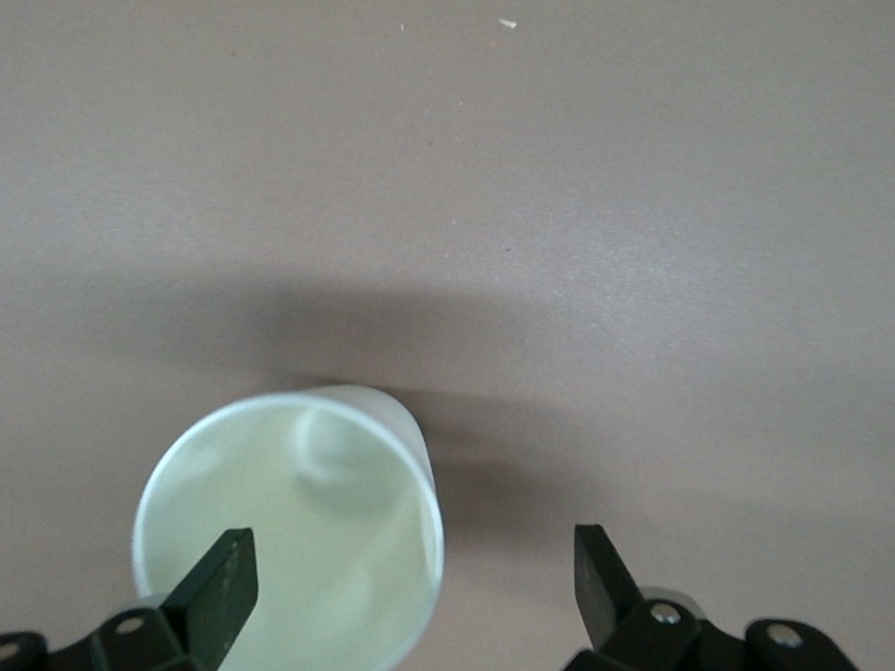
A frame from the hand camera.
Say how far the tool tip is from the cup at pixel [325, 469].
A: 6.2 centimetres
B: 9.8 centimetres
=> A
